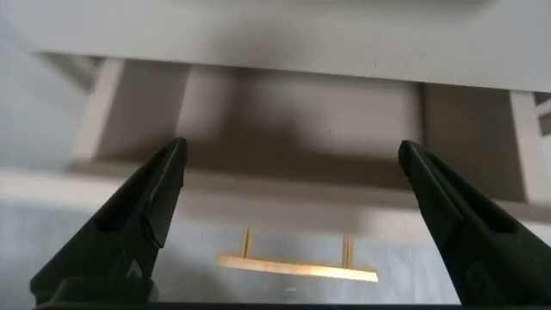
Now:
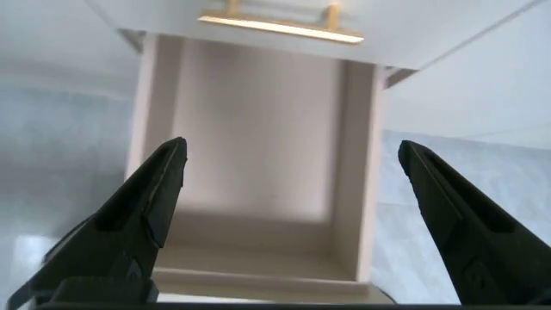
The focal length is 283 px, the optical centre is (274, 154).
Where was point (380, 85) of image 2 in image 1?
[526, 138]
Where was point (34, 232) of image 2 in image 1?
out of view
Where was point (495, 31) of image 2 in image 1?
out of view
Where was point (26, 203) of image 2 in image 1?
out of view
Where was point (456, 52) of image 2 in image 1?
out of view
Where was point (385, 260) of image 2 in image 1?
out of view
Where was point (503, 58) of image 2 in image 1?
out of view
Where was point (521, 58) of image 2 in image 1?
out of view
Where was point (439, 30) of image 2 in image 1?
out of view
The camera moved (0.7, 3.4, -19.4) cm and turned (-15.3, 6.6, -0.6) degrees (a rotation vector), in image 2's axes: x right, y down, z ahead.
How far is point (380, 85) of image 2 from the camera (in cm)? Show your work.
In image 1: (526, 138)
Lens distortion: small
Without the rotation = (526, 138) rotated by (15.3, -6.6, 0.6) degrees = (483, 67)
Shift in x = 483 - 380 = 103 px
Pixels from centre = 483 - 274 = 209 px
Depth = (focal length · move right - pixels from centre · move ahead) / shift = (283 · 0.7 - 209 · (-19.4)) / 103 = (198.1 - (-4054.6)) / 103 = 4252.7 / 103 = 41.3 cm
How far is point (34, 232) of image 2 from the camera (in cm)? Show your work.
In image 1: out of view, so can't triangulate
Depth by eye ≈ 84.5 cm
